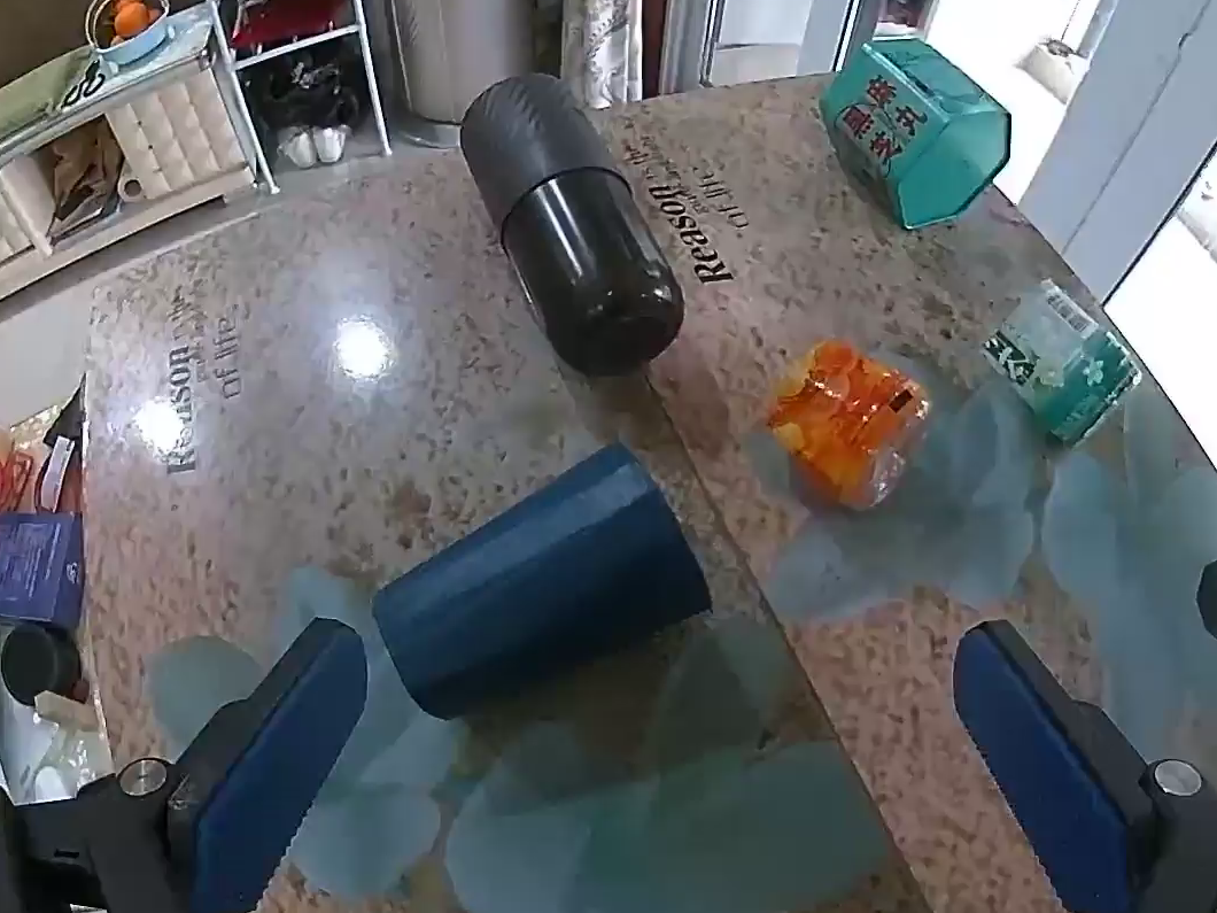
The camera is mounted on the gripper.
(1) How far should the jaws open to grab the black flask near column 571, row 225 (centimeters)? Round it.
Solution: 7
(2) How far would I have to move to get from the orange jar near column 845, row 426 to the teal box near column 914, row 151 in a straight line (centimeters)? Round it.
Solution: 20
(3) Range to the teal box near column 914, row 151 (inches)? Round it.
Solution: 15
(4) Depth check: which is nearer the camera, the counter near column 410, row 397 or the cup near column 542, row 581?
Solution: cup
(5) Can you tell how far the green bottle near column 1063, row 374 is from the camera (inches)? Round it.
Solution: 13
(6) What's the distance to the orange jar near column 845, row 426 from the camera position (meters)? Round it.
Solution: 0.29
